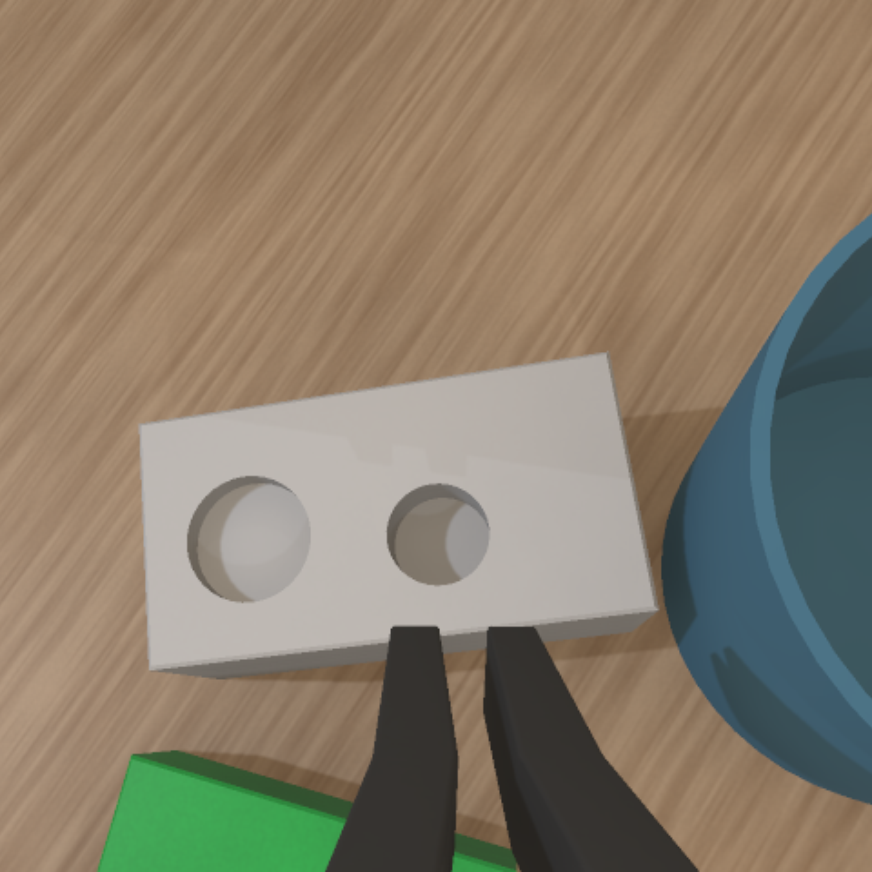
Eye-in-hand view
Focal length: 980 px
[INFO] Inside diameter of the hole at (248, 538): 17 mm
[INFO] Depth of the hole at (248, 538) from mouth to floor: 4 mm
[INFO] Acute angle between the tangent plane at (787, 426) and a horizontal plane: 0 deg
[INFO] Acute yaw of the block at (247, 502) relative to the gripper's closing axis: 6 deg
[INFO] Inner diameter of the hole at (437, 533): 13 mm
